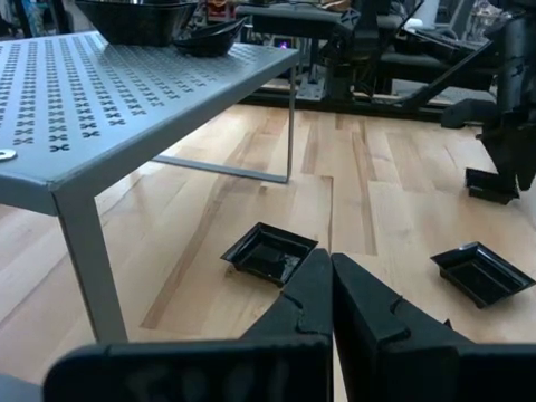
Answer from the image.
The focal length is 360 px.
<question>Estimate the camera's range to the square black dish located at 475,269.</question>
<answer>32.3 centimeters.</answer>
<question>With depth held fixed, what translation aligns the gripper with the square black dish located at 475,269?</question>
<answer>14.5 centimeters right; 10.9 centimeters down.</answer>
